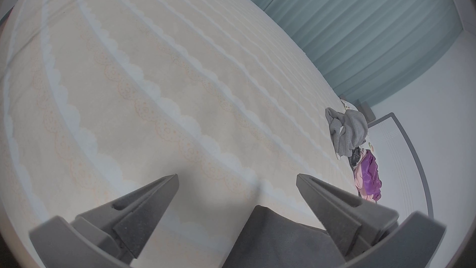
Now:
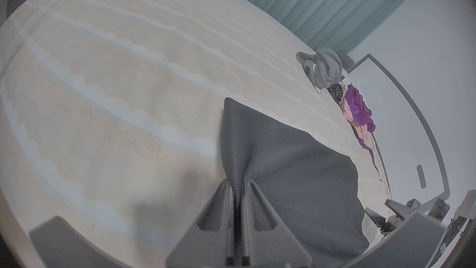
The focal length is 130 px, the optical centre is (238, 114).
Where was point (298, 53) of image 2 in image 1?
[327, 109]
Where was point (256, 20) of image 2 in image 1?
[294, 63]
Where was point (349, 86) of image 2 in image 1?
[368, 151]
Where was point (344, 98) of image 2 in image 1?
[359, 164]
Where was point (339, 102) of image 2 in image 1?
[354, 166]
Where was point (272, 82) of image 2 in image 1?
[300, 156]
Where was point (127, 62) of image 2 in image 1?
[152, 128]
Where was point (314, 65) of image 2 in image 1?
[341, 128]
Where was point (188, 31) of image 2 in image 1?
[229, 83]
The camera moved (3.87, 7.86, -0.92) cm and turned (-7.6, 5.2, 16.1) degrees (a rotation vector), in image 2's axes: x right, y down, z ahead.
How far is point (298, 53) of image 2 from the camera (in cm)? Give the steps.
Match in image 1: (327, 109)
Lens distortion: too large to triangulate
Estimated depth ~ 48.0 cm
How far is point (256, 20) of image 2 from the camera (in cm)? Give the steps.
Match in image 1: (294, 63)
Lens distortion: too large to triangulate
Estimated depth ~ 48.6 cm
